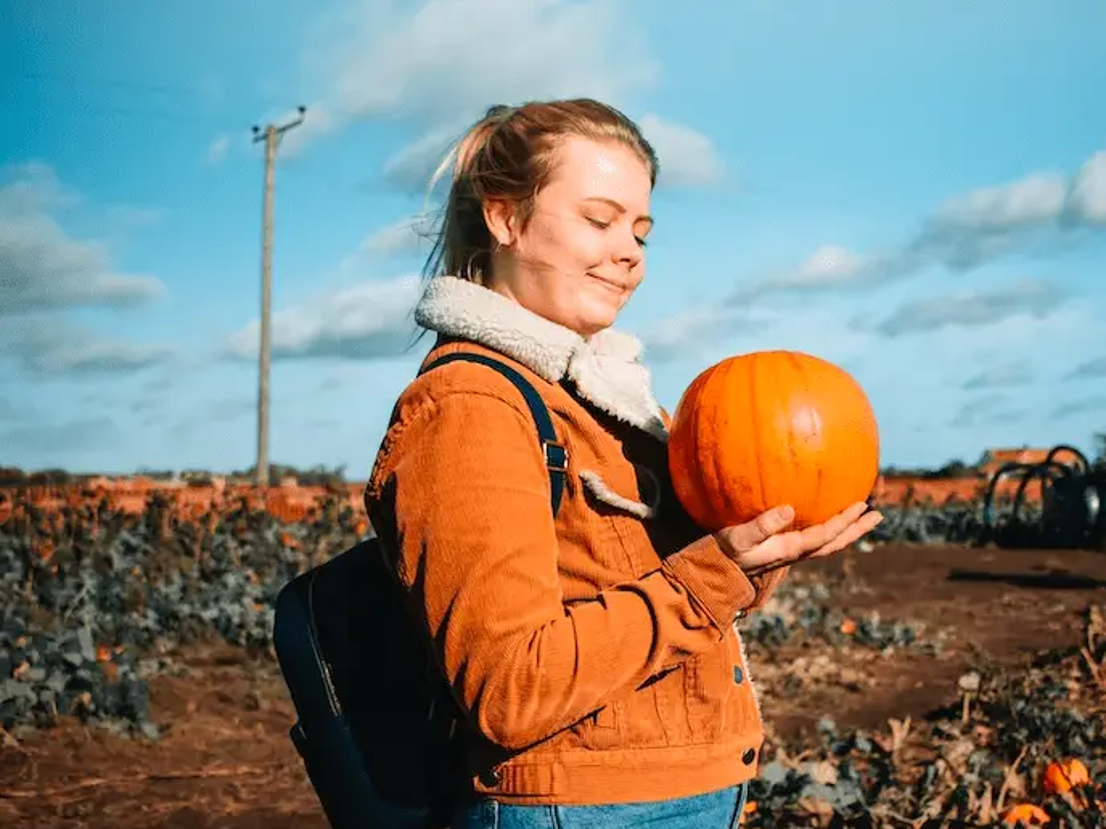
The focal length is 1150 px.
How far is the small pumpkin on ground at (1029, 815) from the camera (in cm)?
334.6
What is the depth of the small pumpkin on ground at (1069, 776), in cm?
362.3
